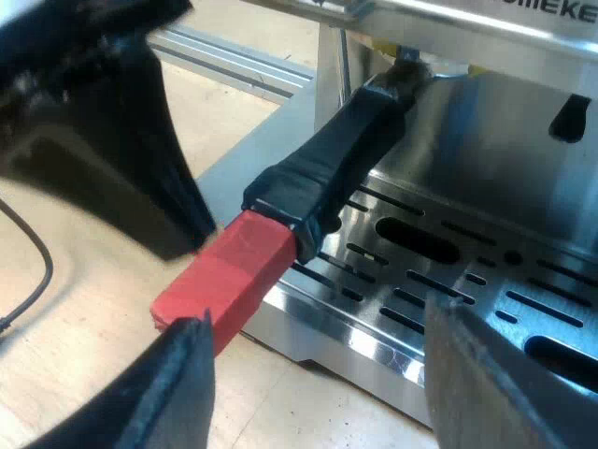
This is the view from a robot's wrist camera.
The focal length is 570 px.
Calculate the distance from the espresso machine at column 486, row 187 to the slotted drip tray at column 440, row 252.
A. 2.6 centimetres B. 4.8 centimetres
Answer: B.
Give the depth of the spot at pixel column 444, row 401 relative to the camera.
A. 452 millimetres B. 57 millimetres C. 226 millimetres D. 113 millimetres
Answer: D.
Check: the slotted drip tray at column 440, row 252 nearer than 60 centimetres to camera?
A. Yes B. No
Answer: A.
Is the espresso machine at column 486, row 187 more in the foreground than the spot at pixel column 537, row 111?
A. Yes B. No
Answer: B.
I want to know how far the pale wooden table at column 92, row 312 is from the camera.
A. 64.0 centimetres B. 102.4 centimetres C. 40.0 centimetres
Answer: C.
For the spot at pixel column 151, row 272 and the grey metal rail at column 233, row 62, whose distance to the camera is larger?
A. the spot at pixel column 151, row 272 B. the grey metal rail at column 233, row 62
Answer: B.
